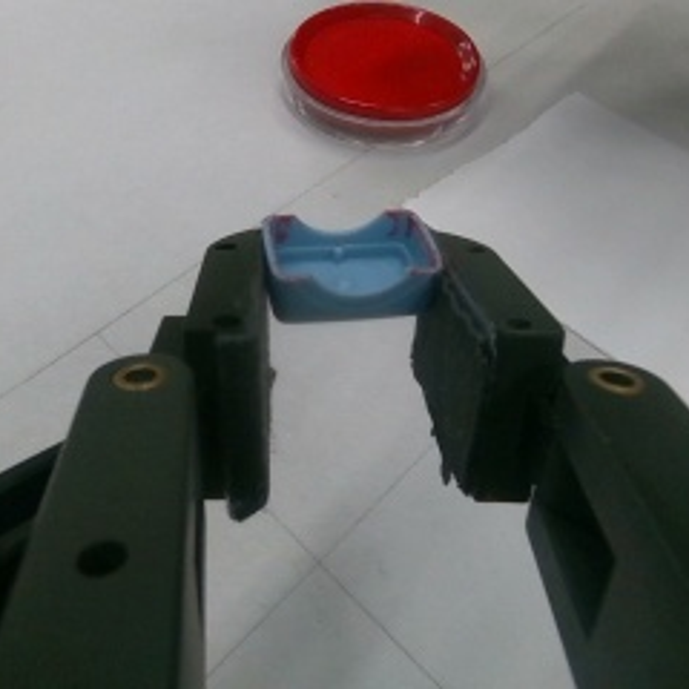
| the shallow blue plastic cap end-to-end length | 2.3 cm |
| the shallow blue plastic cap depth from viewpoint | 8.5 cm |
